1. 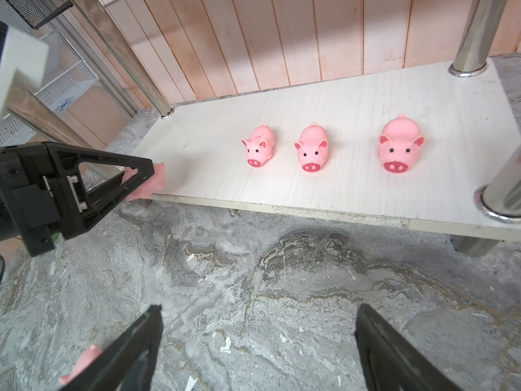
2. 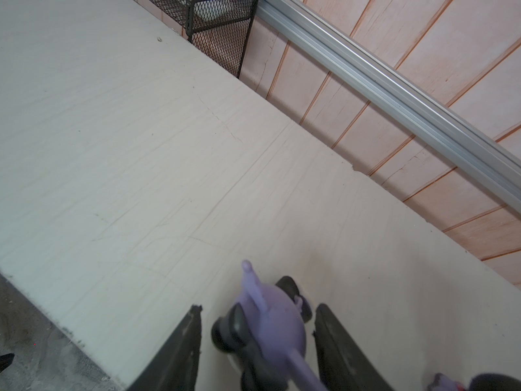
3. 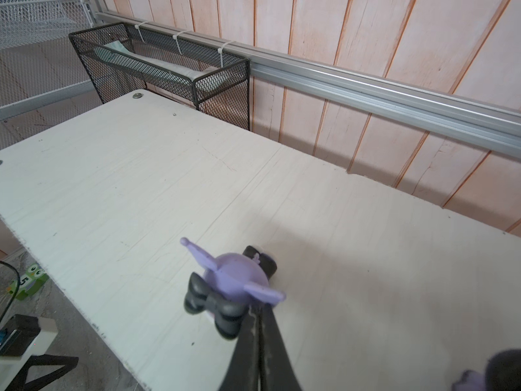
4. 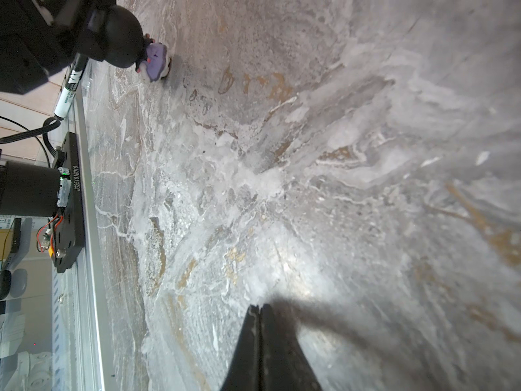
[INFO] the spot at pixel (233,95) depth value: 5 inches
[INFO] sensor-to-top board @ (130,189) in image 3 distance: 7 inches
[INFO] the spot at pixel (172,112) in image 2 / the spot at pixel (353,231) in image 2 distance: 6 inches
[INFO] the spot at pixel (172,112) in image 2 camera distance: 7 inches
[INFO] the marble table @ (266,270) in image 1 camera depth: 10 inches
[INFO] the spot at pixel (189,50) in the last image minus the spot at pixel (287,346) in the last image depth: 4 inches
